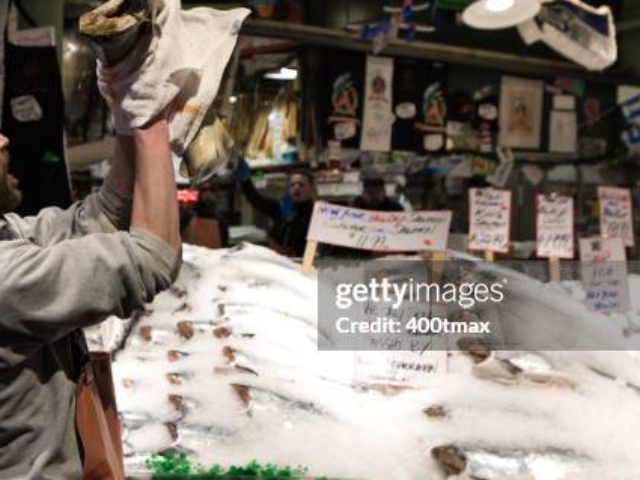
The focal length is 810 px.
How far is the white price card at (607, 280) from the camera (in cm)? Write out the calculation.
Endpoints: (601, 237), (606, 313)
Physical span ≈ 23.7 cm
Span in pixels = √((606 − 601)² + (313 − 237)²) = 76 px
Distance = focal length × physical span ÷ span in pixels = 810 × 23.7 ÷ 76 = 252.6 cm
